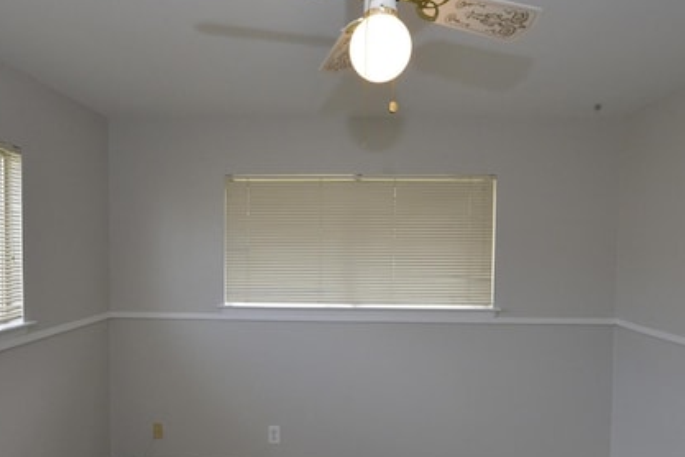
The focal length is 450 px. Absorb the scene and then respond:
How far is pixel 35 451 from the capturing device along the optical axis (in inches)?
88.5

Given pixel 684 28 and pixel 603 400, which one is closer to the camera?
pixel 684 28

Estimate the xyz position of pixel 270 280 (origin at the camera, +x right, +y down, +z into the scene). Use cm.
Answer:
(-50, 37, 304)

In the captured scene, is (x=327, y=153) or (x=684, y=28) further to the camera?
(x=327, y=153)

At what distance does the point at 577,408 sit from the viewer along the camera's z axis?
2940 millimetres

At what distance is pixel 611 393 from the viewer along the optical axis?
9.67ft

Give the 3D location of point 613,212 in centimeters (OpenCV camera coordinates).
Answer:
(178, -9, 301)

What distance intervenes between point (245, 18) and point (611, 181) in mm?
2524

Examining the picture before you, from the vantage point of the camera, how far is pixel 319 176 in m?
3.05

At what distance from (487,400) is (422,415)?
441 mm

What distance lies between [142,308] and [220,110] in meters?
1.43

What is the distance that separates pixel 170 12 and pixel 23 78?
112 centimetres

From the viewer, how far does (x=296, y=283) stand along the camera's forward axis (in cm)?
304

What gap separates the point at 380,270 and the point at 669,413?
1.82 m

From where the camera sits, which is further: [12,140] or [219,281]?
[219,281]

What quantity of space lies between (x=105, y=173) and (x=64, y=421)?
159 centimetres

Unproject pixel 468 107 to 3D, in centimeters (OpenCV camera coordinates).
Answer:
(77, -73, 283)

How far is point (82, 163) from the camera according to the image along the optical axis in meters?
2.76

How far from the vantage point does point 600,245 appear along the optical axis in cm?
300

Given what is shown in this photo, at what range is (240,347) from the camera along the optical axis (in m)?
2.97

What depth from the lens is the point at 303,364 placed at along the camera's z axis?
2969 mm
